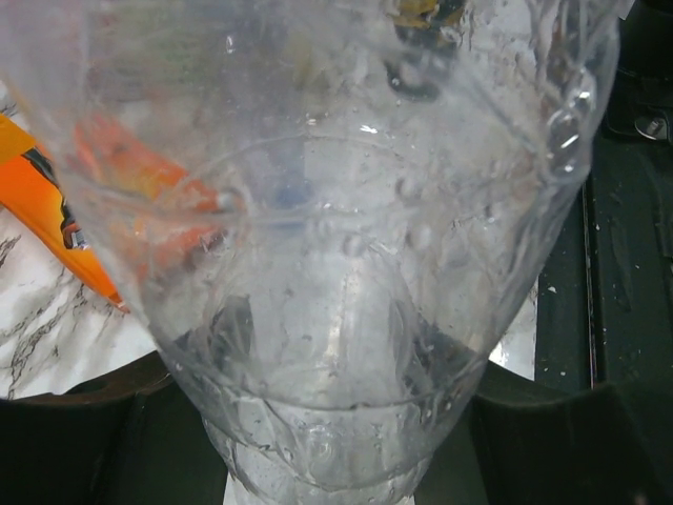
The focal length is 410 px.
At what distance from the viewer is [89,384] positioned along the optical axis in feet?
0.257

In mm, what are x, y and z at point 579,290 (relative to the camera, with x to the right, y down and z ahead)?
(161, 22, 273)

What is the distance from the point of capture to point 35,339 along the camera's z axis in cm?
26.4

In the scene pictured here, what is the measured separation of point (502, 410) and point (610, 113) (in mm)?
391

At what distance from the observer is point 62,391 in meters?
0.245

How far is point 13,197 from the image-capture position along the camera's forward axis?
305mm

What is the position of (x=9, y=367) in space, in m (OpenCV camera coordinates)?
(-0.206, 0.069, 0.255)

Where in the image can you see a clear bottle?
[337, 263]

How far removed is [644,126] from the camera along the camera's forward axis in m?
0.337

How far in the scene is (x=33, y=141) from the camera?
341 millimetres

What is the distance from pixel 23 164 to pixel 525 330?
391 mm

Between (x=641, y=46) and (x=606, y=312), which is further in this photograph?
(x=641, y=46)

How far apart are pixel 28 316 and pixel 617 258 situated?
0.402m

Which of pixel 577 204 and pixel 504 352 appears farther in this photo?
pixel 577 204

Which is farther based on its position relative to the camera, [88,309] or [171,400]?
[88,309]

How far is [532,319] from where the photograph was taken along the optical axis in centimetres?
25.5

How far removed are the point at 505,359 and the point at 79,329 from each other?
0.270 meters

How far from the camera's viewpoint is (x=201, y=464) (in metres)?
0.094
